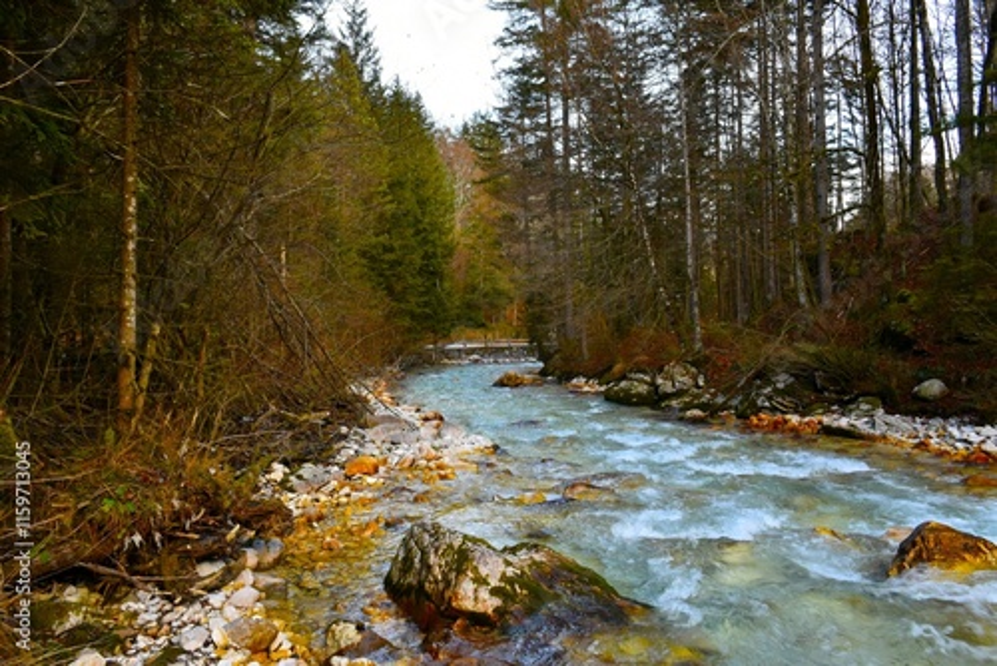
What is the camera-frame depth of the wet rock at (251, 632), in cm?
325.8
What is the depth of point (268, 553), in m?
4.336
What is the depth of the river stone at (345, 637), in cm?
332.4
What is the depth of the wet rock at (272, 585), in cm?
396.7
